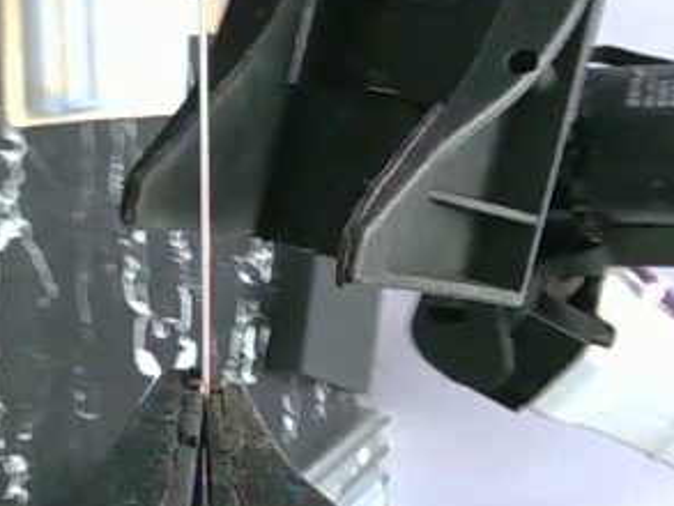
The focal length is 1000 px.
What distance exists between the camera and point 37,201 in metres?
0.44

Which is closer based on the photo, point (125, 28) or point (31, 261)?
point (31, 261)

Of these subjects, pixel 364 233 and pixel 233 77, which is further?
pixel 233 77

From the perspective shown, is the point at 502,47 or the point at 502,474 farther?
the point at 502,474

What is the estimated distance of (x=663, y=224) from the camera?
0.36m

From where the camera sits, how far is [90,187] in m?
0.48

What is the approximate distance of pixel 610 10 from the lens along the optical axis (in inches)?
32.63

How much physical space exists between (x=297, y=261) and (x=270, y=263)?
0.95 inches

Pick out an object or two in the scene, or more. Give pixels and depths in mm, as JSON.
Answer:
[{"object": "card holder", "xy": [77, 1], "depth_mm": 424}]

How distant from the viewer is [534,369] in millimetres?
409

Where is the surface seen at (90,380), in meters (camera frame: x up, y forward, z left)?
(-0.064, 0.486, 0.123)

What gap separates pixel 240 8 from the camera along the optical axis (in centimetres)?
29.0

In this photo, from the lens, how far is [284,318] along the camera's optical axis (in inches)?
27.52

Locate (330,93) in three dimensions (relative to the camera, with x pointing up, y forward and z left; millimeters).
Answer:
(49, 309, 3)

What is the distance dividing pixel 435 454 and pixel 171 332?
17.35 inches

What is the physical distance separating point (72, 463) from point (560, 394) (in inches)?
9.11

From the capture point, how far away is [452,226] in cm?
26.4

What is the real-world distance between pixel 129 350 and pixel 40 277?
3.61 inches
